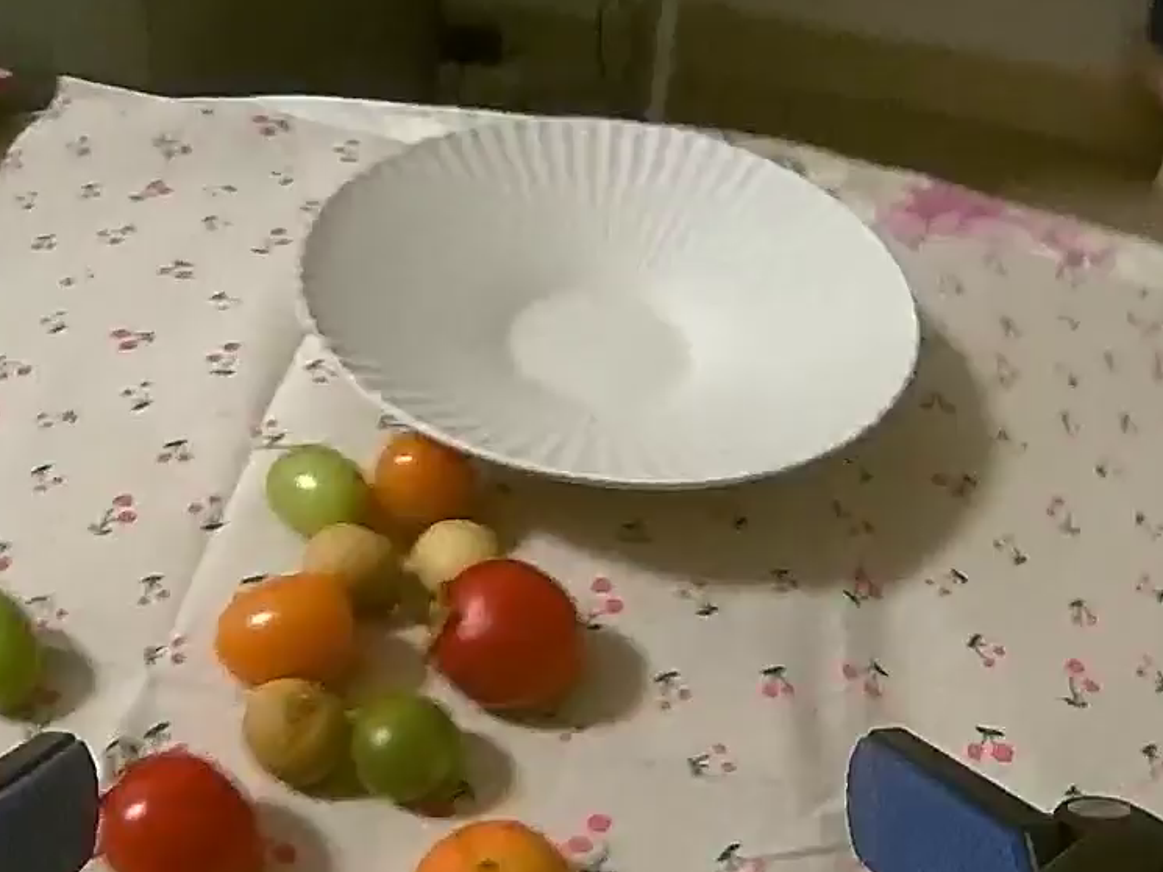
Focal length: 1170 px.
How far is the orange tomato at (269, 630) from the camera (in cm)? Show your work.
True size: about 3.7 cm
Opposite edges: (215, 632), (352, 627)
Apparent size = sqrt((352 - 215)^2 + (632 - 627)^2) = 137 px
Distance from the camera = focal length * true size / apparent size = 1170 * 3.7 / 137 = 31.6 cm
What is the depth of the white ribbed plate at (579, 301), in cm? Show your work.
True size: about 20.9 cm
Opposite edges: (301, 281), (918, 325)
Apparent size = sqrt((918 - 301)^2 + (325 - 281)^2) = 619 px
Distance from the camera = focal length * true size / apparent size = 1170 * 20.9 / 619 = 39.5 cm
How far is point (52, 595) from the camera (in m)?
0.333
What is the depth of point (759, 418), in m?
0.365
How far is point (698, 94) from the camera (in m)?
1.350
